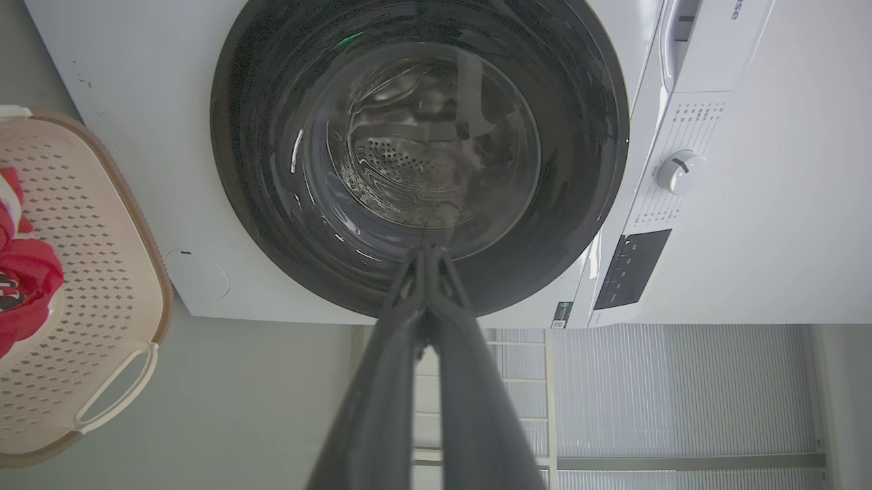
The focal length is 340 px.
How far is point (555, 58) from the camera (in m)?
0.338
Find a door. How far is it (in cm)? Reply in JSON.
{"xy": [272, 198], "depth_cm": 44.5}
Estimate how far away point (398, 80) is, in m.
0.422
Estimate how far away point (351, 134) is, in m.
0.469
